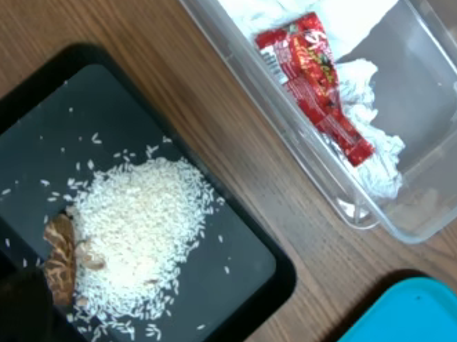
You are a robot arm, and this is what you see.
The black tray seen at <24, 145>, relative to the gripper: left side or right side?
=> Left.
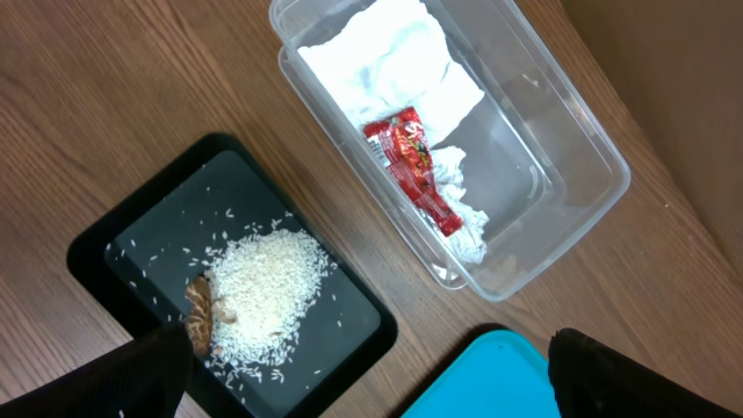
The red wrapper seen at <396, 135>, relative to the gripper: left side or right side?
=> Right.
